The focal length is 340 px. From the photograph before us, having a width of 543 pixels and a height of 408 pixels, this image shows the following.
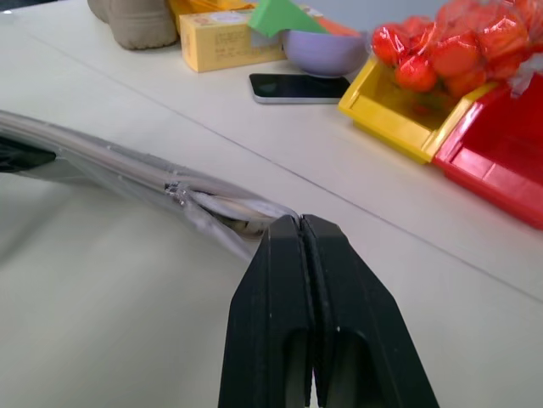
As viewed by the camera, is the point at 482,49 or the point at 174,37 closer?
the point at 482,49

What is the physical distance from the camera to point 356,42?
17.99 inches

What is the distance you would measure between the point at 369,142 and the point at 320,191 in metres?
0.114

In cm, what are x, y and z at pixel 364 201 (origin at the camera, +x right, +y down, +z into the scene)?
(9.1, -0.2, 31.9)

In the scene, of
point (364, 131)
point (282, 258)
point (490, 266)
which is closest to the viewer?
point (282, 258)

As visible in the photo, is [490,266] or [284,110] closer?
[490,266]

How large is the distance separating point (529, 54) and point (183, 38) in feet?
1.374

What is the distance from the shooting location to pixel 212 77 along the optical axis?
1.597 ft

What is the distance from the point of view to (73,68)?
483 mm

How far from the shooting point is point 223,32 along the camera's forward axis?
1.548 ft

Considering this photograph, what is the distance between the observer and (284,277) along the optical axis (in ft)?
0.216

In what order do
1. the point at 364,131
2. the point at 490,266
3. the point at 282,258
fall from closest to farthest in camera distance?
the point at 282,258 → the point at 490,266 → the point at 364,131

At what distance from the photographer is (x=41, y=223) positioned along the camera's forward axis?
10.05 inches

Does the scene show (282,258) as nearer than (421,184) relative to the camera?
Yes

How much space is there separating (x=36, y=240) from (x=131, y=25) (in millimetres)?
379

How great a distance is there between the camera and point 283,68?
0.520 meters

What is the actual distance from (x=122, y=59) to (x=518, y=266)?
56.1cm

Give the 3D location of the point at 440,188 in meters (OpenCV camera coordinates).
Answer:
(0.175, -0.015, 0.339)

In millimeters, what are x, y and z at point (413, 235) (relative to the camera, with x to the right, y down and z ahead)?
(125, 27, 289)

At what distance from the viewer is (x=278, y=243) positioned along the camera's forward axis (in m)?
0.075

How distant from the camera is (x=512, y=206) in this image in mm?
308

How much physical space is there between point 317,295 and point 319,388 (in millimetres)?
19

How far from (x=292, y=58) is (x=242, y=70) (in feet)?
0.300
